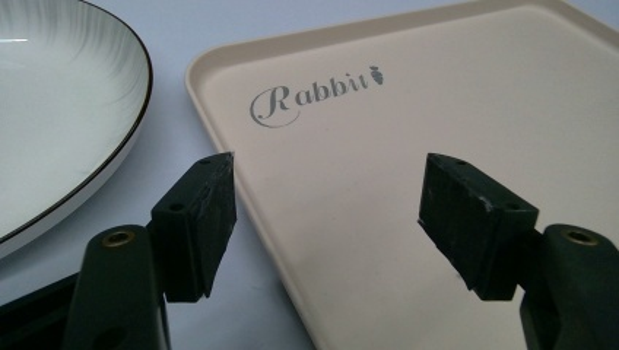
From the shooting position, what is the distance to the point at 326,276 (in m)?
0.131

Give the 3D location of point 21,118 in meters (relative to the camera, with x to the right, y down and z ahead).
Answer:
(-0.141, -0.028, 0.154)

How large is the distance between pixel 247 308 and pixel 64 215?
2.95 inches

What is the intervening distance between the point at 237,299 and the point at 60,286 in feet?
0.223

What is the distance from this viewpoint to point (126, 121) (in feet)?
0.515

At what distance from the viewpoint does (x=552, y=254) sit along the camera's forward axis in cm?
6.4

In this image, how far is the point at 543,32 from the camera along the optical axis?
0.301 m

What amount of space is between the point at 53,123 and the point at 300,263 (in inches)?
5.51

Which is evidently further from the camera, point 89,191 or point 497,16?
point 497,16

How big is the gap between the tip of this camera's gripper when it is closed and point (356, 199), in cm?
4.5

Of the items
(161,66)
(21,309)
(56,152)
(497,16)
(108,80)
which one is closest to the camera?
(21,309)

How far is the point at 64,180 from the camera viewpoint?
13.9 centimetres

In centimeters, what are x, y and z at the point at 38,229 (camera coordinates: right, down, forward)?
(-9.3, 1.9, 10.8)

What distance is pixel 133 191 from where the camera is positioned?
0.142 meters

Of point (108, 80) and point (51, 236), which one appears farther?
point (108, 80)

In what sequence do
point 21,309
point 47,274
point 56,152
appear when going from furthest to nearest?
point 56,152, point 47,274, point 21,309

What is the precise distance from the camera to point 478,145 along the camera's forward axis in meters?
0.193

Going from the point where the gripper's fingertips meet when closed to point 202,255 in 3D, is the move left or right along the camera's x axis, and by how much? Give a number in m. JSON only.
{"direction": "left", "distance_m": 0.035}

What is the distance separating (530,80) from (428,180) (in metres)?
0.213

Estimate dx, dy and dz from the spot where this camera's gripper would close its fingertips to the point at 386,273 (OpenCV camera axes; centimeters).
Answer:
(2.3, 3.5, 2.2)

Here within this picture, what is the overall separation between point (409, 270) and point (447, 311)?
0.070 feet

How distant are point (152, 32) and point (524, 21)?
0.337 meters

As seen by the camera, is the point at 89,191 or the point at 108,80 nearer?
the point at 89,191

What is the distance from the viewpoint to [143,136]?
16.2cm

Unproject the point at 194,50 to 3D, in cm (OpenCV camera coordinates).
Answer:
(-7.5, -8.2, 20.7)

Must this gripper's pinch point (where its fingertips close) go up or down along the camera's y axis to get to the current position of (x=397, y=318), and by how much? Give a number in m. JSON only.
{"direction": "down", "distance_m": 0.050}

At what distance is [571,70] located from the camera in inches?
10.50
